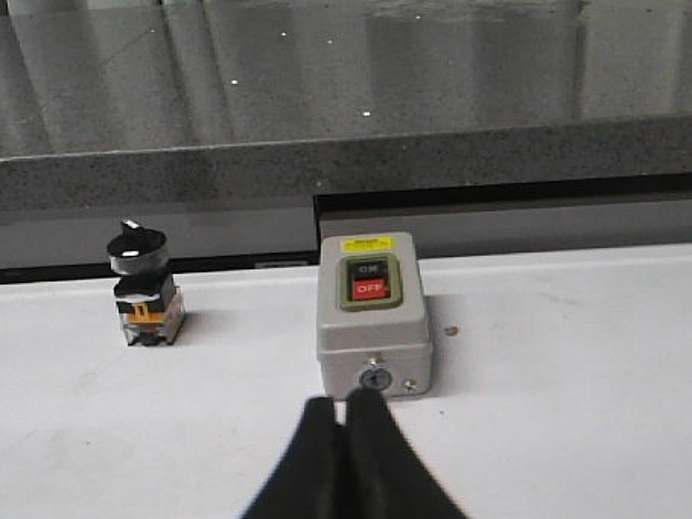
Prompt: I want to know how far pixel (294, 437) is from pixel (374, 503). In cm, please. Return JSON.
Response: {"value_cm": 2}

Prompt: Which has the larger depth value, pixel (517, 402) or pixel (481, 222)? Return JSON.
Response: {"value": "pixel (481, 222)"}

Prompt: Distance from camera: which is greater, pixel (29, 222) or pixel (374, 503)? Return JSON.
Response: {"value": "pixel (29, 222)"}

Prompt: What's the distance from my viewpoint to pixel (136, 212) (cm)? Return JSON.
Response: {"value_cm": 50}

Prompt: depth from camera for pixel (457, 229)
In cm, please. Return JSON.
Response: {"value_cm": 50}

